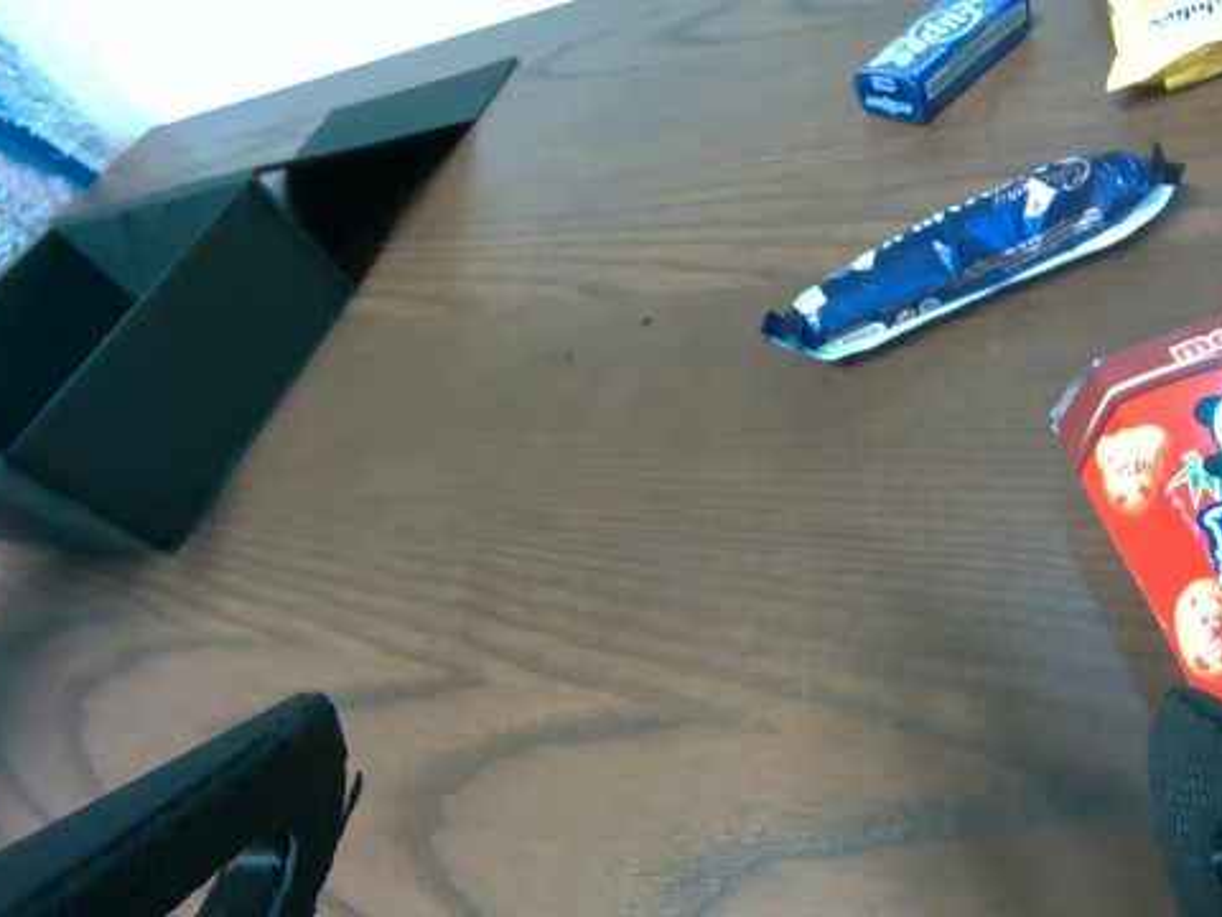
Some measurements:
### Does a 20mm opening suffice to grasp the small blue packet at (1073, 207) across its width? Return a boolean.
false

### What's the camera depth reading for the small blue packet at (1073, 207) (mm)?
It's roughly 273mm from the lens.

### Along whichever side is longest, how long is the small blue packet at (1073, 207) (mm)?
Around 147mm long.

